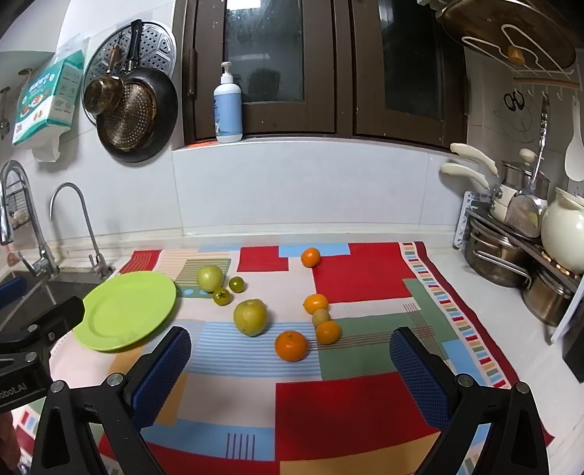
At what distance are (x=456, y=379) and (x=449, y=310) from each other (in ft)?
1.236

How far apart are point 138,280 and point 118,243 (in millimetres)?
213

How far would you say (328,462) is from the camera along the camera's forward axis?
156 millimetres

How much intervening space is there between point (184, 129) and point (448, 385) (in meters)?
0.641

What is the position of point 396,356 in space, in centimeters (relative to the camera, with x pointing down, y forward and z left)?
(5.4, 9.5, -4.9)

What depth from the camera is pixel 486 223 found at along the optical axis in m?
0.432

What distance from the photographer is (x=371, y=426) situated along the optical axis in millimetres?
190

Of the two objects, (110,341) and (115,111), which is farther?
(115,111)

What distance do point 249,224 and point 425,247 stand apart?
43.2 cm

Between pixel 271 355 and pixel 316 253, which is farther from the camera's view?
pixel 316 253

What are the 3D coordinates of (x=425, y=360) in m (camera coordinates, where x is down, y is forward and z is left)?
(0.046, 0.074, -0.052)

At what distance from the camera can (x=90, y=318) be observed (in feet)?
1.012

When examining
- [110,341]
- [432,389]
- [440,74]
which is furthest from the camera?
[440,74]

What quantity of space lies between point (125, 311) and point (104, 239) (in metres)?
0.331

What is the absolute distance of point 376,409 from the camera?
0.688ft

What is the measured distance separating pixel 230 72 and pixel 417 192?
1.774ft

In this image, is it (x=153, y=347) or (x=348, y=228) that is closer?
(x=153, y=347)

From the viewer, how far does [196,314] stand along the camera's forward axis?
1.191 feet

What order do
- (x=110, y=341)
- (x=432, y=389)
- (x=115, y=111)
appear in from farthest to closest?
(x=115, y=111)
(x=110, y=341)
(x=432, y=389)

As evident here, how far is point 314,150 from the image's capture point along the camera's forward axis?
1.614 ft

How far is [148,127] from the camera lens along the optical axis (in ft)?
1.332

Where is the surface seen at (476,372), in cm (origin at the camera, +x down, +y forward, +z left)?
(18.3, 22.6, -26.3)

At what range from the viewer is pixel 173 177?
49.9cm
